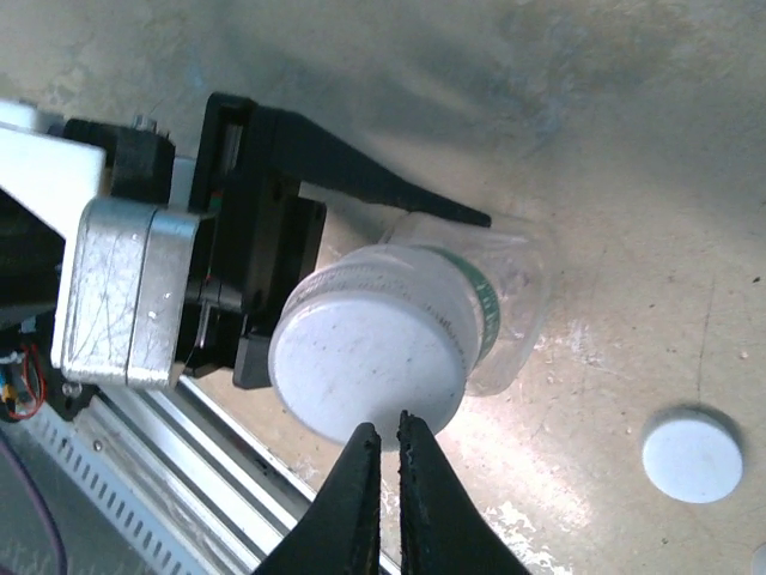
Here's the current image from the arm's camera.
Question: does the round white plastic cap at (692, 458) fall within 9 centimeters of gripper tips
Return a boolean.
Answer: False

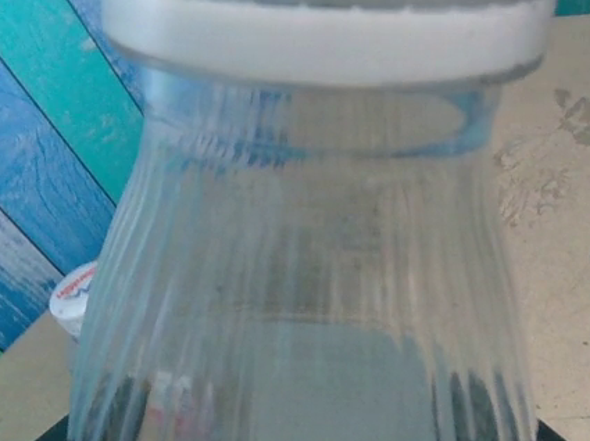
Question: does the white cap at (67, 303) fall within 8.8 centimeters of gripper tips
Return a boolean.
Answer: False

